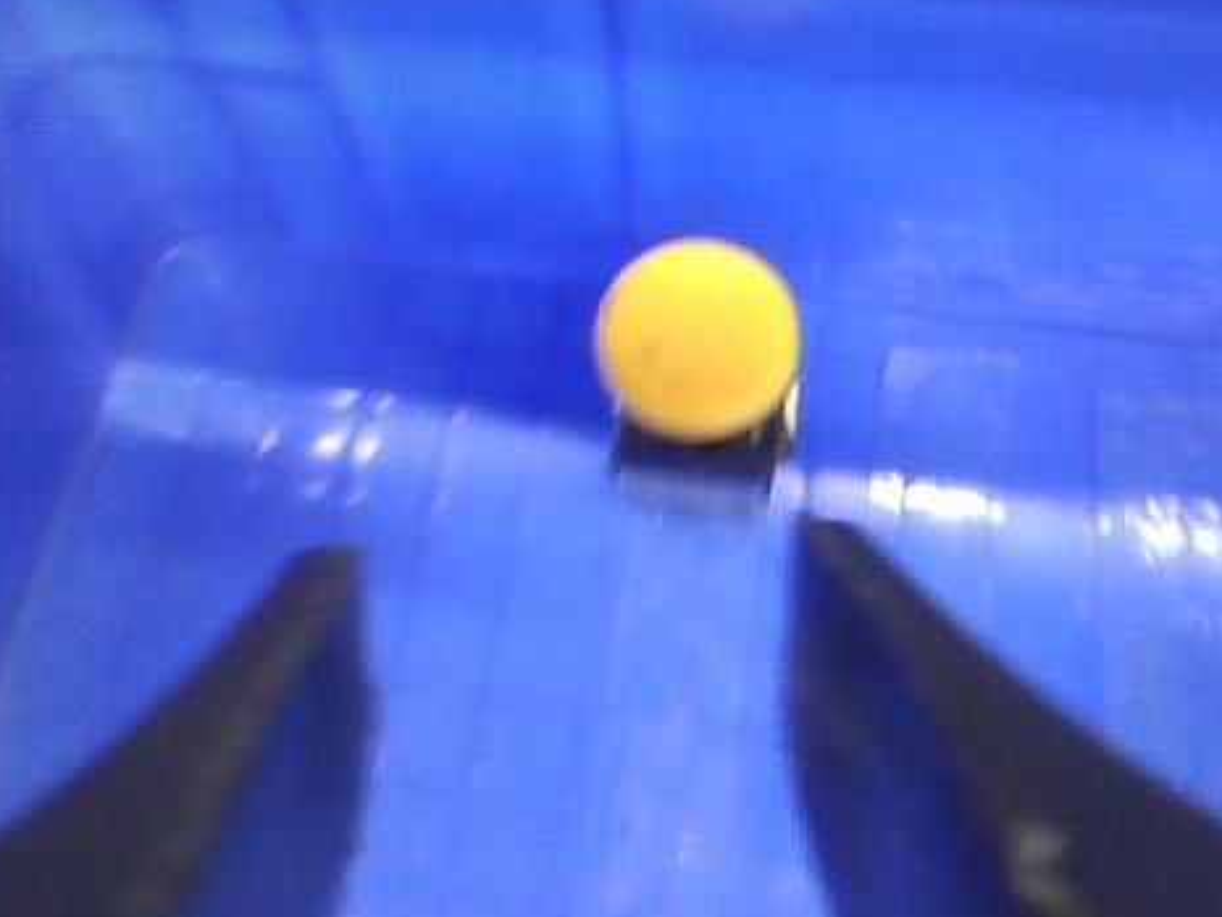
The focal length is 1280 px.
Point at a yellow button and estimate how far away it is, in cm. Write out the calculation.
Position in the image: (695, 337)
Endpoints: (595, 340), (797, 340)
Apparent size = 797 - 595 = 202 px
True size ~ 3.7 cm
Depth = focal length * true size / apparent size = 1280 * 3.7 / 202 = 23.4 cm
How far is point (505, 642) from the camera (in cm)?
28.7
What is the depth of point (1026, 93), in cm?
23.0
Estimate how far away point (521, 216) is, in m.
0.301
